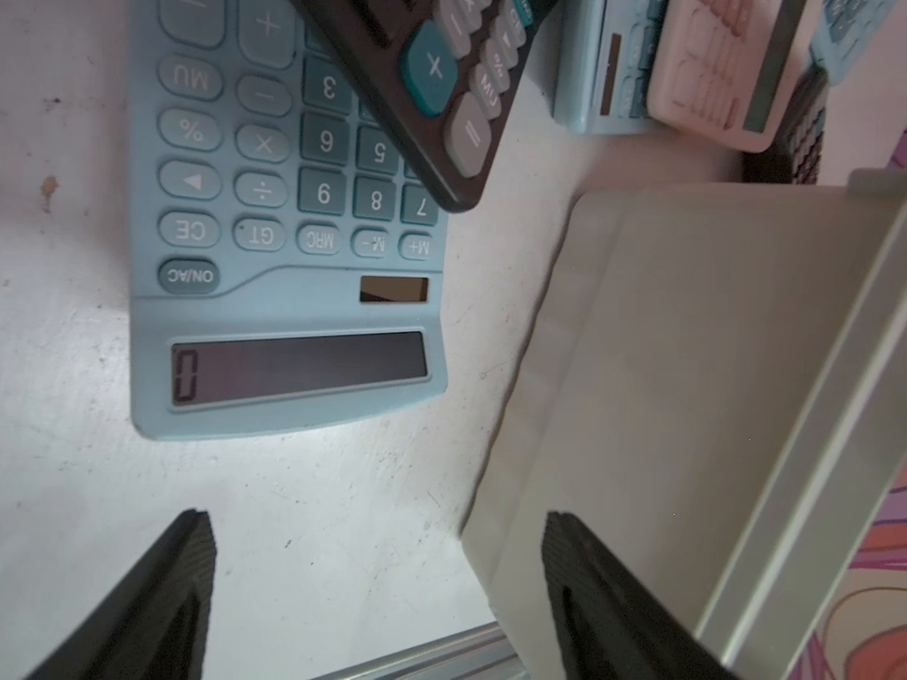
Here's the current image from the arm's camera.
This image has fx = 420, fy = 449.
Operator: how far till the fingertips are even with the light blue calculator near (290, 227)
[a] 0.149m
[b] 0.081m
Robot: b
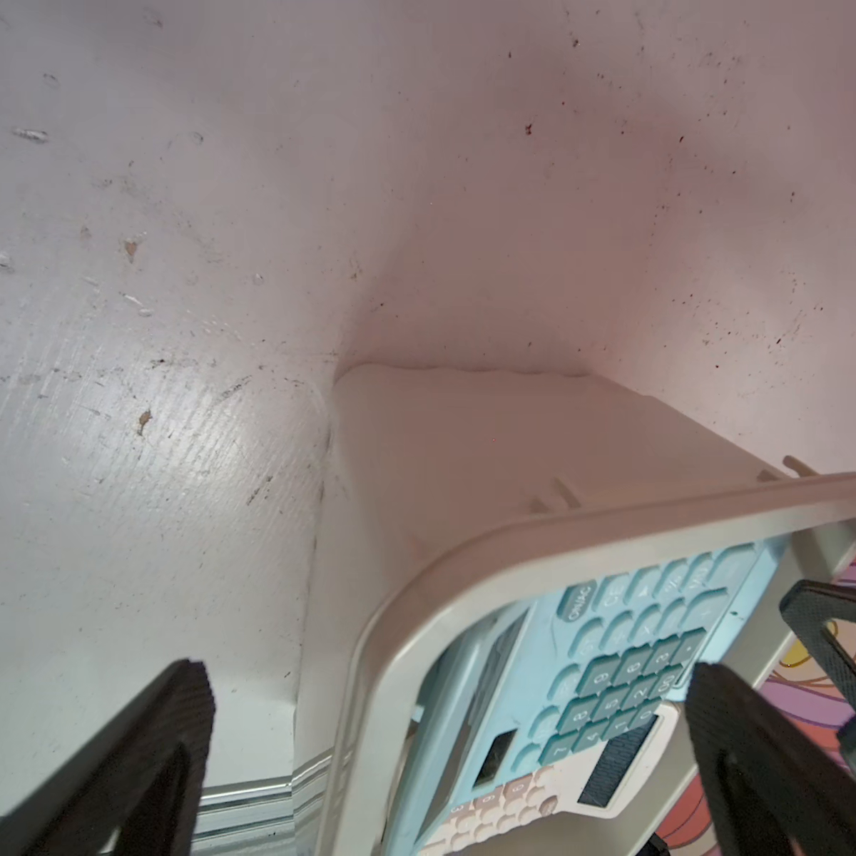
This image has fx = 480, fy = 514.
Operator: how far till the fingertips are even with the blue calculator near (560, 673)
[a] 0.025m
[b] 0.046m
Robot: b
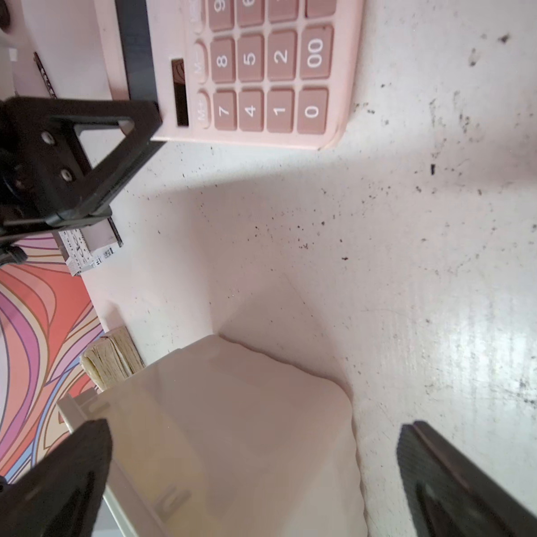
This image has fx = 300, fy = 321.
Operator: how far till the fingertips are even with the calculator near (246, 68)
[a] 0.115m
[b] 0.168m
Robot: a
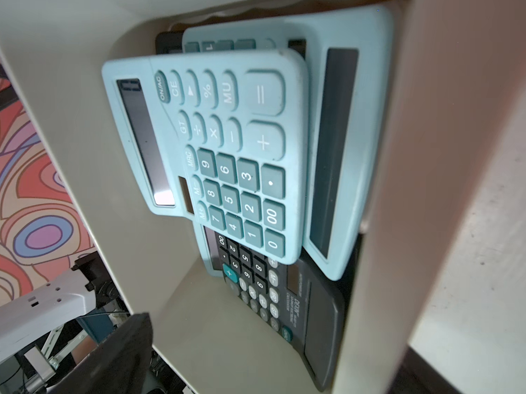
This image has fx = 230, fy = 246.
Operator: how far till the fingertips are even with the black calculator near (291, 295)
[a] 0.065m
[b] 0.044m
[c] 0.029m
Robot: a
